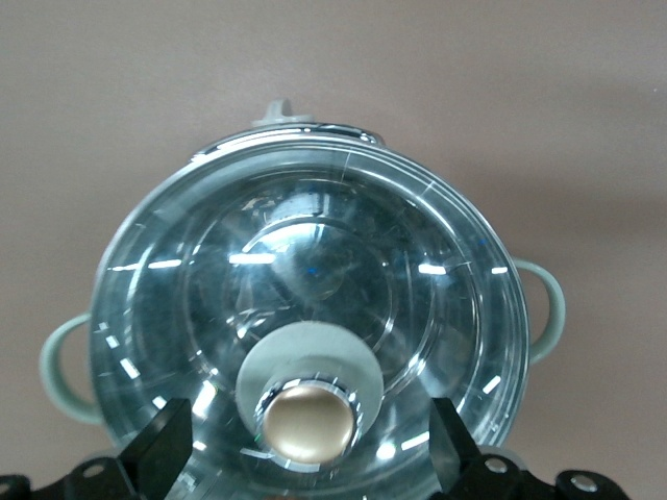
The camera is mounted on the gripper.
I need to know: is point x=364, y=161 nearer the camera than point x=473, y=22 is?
Yes.

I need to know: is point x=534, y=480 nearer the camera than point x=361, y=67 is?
Yes.

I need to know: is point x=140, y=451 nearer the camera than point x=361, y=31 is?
Yes.

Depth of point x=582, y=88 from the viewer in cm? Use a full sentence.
Seen from the camera, point x=582, y=88 lies at a depth of 33.4 cm.

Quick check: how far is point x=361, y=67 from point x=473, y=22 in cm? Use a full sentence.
Point x=361, y=67 and point x=473, y=22 are 9.7 cm apart.

